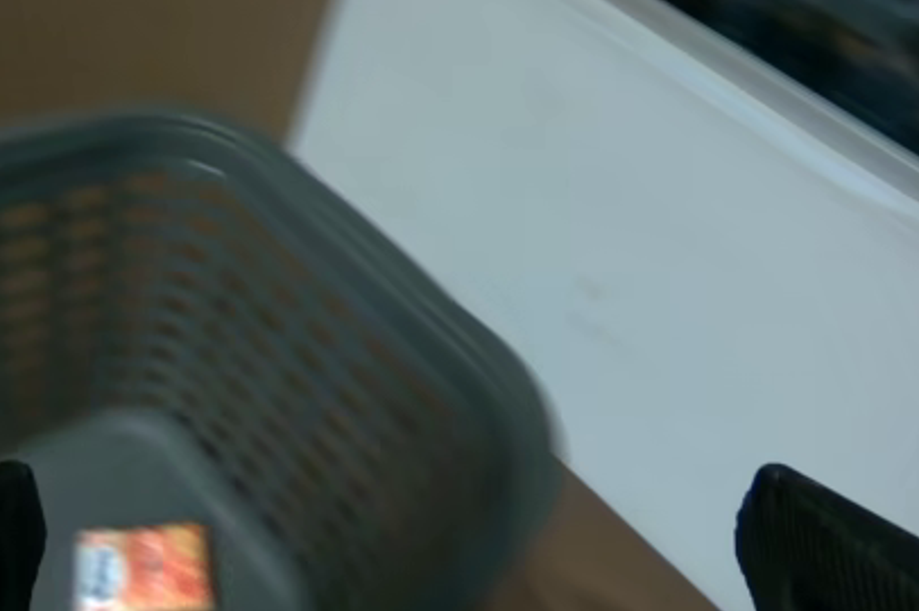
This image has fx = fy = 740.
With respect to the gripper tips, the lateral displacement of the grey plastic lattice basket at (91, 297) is 7.1 inches to the left.
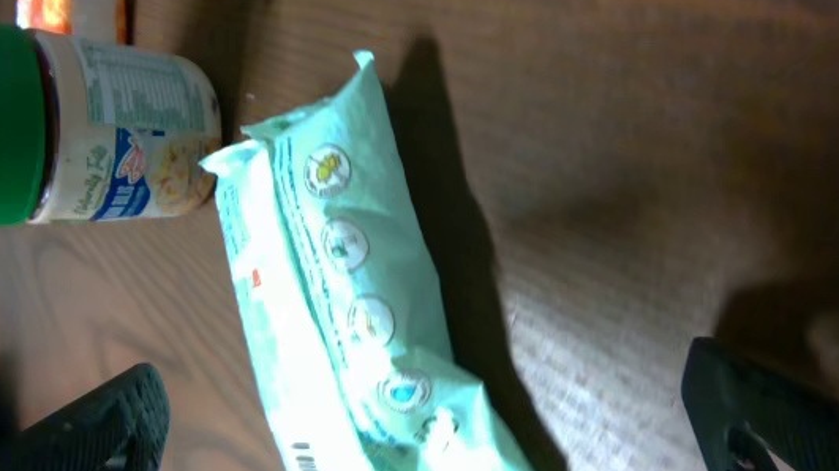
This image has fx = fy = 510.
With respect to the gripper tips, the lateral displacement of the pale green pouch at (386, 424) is 0.2 inches to the left.
